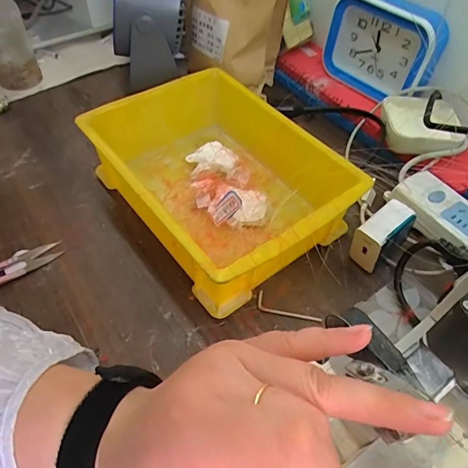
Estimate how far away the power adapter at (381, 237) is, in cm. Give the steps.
Edges: (353, 261), (409, 207)
Real size: about 7.2 cm
Apparent size = sqrt((409 - 353)^2 + (261 - 207)^2) = 78 px
Focal length: about 390 px
Depth = focal length * real size / apparent size = 390 * 7.2 / 78 = 36.0 cm
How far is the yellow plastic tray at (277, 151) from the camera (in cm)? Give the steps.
Edges: (91, 109), (248, 301)
Real size: about 25.3 cm
Apparent size = sqrt((248 - 91)^2 + (301 - 109)^2) = 248 px
Depth = focal length * real size / apparent size = 390 * 25.3 / 248 = 39.8 cm
